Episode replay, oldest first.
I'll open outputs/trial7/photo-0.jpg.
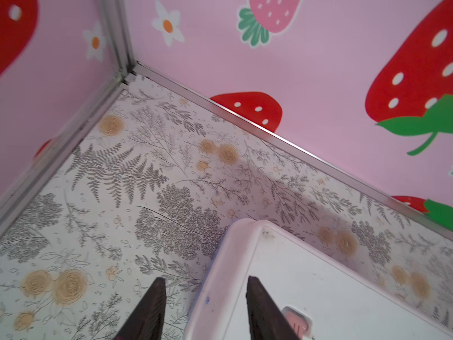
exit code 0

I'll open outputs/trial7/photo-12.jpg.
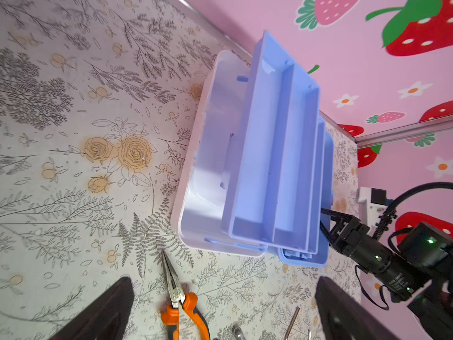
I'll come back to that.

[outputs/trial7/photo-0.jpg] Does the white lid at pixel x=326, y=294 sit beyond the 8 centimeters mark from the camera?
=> yep
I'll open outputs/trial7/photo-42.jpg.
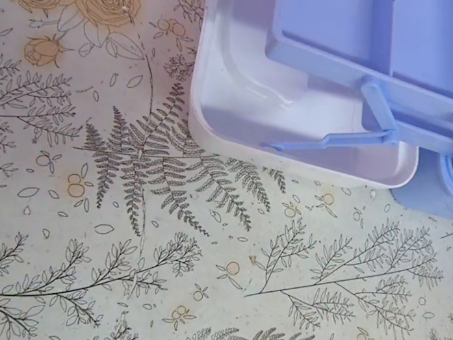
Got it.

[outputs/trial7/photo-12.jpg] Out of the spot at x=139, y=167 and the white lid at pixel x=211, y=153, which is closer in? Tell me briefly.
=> The spot at x=139, y=167, by the look of it.
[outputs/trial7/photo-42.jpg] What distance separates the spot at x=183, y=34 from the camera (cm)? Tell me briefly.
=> Approximately 31.7 centimeters.
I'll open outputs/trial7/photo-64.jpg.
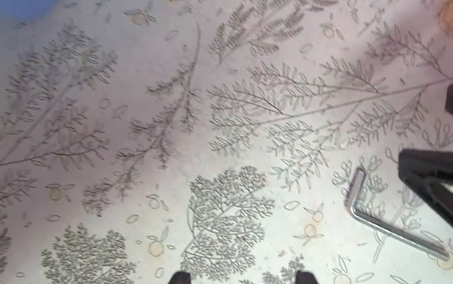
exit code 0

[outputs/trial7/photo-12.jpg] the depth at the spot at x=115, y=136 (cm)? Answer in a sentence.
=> It's roughly 24.3 centimeters from the lens.
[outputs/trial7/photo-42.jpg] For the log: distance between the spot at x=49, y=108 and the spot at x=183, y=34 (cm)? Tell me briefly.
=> Estimated: 10.1 centimeters.
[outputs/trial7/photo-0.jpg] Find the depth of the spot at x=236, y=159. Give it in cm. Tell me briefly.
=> Roughly 36.8 centimeters.
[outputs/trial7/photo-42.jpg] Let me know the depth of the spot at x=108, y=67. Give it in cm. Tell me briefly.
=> Depth: 29.7 centimeters.
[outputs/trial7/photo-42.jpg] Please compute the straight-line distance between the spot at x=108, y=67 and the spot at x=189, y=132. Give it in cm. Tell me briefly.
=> Estimated: 6.6 centimeters.
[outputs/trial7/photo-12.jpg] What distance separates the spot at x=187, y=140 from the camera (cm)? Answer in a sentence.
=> The depth is 30.2 centimeters.
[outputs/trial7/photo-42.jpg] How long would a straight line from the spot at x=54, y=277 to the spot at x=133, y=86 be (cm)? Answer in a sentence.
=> They're about 11.9 centimeters apart.
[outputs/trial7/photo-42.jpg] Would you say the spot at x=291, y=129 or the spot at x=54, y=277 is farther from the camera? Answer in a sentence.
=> The more distant is the spot at x=291, y=129.
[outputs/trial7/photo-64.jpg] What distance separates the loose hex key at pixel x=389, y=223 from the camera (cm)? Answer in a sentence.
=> The camera is 20.7 centimeters from the loose hex key at pixel x=389, y=223.
